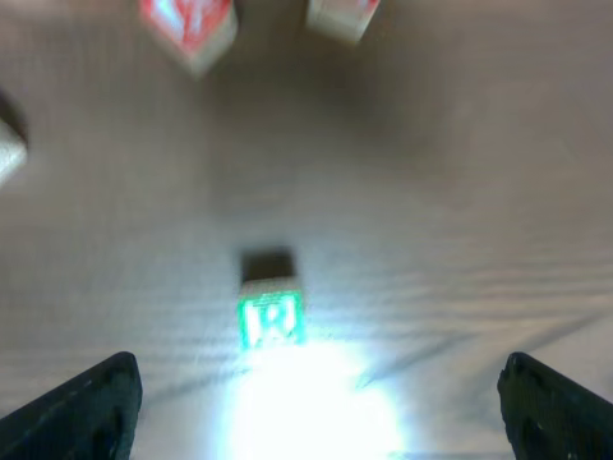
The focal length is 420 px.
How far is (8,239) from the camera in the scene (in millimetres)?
210

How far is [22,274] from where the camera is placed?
0.697 ft

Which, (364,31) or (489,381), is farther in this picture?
(489,381)

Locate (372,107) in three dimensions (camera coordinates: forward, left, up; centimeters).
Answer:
(21.8, -3.5, 6.4)

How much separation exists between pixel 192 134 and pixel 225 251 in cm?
6.2

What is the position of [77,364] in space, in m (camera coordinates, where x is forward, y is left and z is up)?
(0.218, 0.120, -0.070)

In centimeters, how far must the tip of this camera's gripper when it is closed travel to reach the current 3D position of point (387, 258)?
13.9

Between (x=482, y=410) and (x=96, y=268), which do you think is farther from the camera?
(x=482, y=410)

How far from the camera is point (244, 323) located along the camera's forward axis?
0.193 m

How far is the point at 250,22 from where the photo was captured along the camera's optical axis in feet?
0.688

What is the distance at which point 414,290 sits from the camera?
0.229 metres

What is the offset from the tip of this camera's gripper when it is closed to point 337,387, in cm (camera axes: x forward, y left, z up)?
(13.5, -1.6, -5.4)

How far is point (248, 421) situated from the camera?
228mm

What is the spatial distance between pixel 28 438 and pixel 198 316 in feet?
0.524

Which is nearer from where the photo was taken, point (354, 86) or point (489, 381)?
point (354, 86)

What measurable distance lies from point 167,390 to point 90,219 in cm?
9.9

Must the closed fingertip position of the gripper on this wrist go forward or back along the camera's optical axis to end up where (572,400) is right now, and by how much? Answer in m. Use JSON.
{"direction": "back", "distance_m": 0.027}

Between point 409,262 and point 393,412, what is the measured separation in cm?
8.6

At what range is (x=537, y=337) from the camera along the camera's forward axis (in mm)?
237

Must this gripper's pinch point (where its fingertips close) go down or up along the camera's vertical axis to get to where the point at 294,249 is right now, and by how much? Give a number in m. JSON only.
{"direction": "up", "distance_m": 0.023}

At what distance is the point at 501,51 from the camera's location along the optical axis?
221mm

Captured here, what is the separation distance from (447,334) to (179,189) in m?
0.167

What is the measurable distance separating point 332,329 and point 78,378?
0.528 ft

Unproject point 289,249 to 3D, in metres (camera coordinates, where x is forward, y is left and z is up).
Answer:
(0.222, 0.009, -0.011)

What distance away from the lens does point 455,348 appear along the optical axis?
0.767 ft
